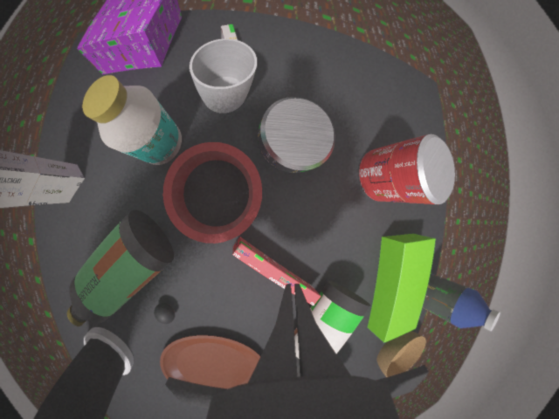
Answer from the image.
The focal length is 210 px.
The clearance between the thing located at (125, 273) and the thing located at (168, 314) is 0.032m.
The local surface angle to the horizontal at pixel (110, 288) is 20°.
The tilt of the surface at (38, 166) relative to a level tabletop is 90°.
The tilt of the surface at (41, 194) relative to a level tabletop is 90°.
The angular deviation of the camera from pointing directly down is 13°.
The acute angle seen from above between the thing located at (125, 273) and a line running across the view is 37°.
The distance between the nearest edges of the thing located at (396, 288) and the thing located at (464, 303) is 0.012m.
